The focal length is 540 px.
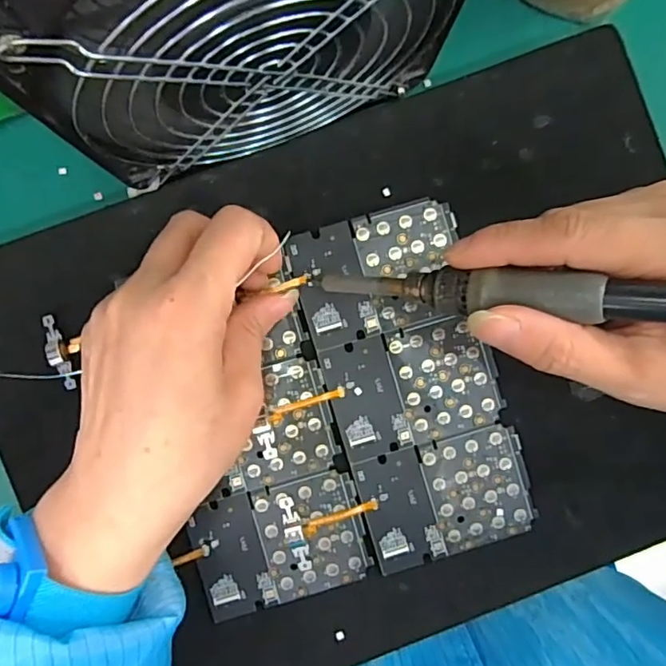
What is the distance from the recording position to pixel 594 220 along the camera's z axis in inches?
6.83

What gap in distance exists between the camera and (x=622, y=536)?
0.266 m

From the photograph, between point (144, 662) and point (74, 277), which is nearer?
point (144, 662)

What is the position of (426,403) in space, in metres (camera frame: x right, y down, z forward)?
(0.045, 0.034, 0.257)

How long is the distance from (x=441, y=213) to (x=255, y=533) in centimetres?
17.5

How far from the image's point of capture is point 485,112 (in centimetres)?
26.3

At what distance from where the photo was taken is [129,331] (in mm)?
190

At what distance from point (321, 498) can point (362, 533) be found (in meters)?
0.026

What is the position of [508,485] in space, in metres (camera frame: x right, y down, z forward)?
(0.084, 0.073, 0.259)

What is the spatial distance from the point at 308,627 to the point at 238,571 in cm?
4.5

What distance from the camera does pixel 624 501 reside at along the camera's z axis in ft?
0.877

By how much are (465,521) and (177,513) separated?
137mm

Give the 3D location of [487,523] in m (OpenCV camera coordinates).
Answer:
(0.074, 0.091, 0.258)

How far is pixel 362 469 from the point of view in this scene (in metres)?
0.257

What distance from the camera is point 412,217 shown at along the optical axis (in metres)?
0.256

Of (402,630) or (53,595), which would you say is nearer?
(53,595)

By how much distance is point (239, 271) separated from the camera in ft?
0.648

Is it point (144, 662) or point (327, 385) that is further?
point (327, 385)

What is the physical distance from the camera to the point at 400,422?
25.7cm

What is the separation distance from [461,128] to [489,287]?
0.110 m
